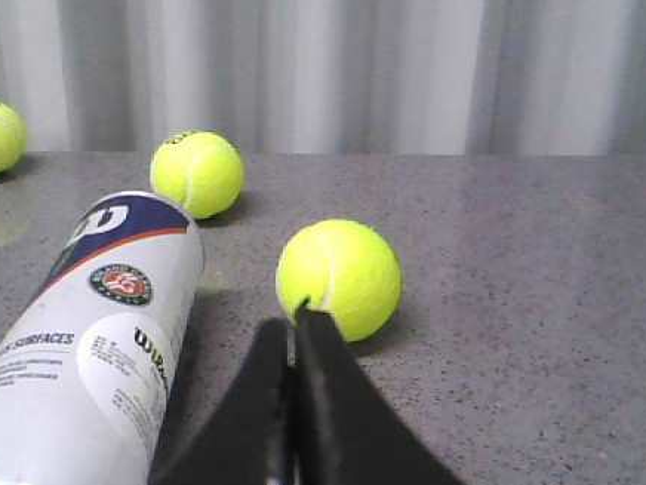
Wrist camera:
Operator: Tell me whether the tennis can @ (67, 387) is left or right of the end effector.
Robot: Left
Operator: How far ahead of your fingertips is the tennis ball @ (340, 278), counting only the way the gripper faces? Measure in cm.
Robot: Approx. 23 centimeters
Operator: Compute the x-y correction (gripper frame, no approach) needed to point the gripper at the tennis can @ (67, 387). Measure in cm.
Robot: 8 centimeters left and 9 centimeters down
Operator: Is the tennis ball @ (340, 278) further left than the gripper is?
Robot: Nope
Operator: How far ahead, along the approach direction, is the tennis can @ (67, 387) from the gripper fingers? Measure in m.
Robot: Approx. 0.11 meters
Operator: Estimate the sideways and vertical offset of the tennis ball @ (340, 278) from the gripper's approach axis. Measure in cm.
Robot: 2 centimeters right and 11 centimeters down
